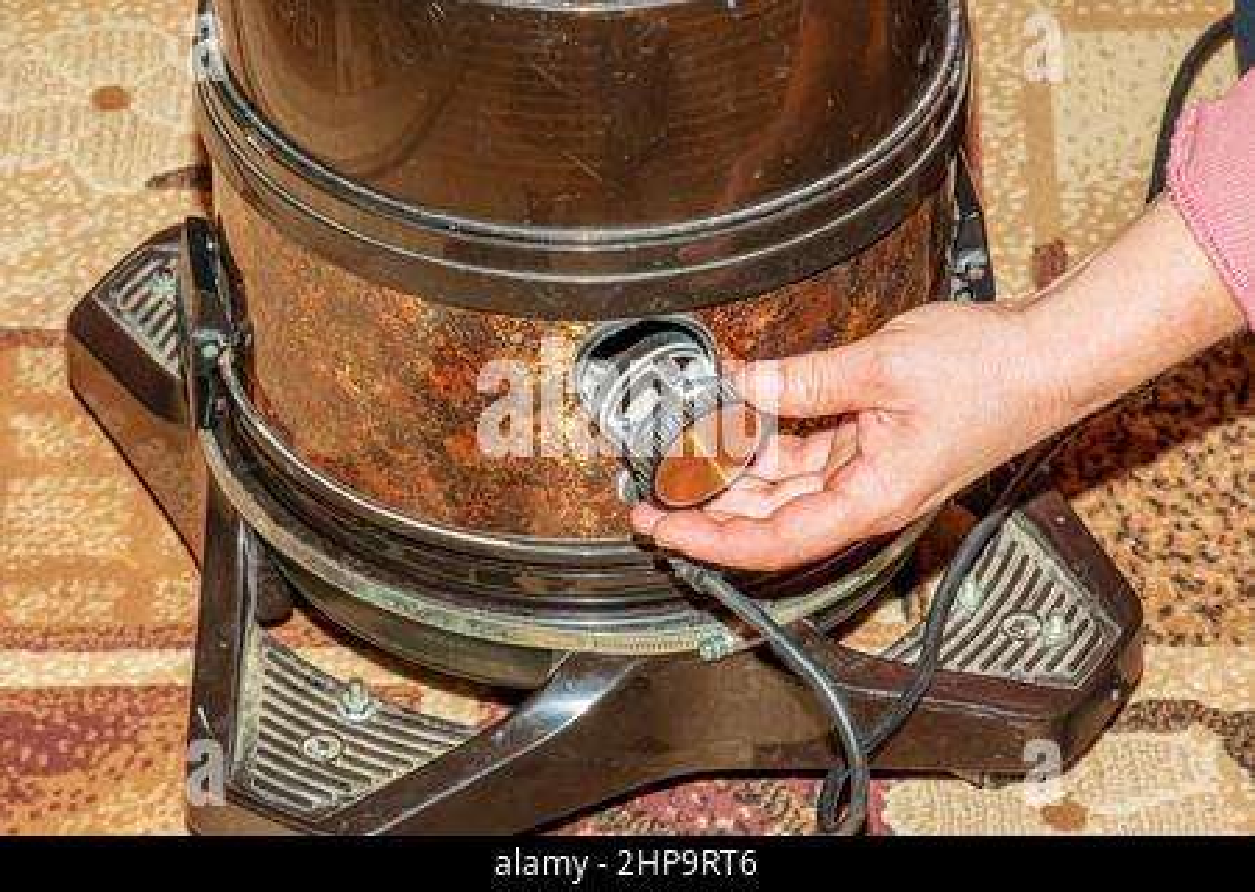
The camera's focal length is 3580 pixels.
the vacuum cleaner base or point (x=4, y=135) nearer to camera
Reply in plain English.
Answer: the vacuum cleaner base
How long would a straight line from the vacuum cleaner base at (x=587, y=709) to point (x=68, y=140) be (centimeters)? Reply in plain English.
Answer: roughly 52 cm
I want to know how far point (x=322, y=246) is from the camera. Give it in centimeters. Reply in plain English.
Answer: 133 cm or so.
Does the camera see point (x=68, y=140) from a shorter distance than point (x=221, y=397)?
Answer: nope
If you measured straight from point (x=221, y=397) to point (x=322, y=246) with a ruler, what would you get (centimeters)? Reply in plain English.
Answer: It comes to 14 cm.
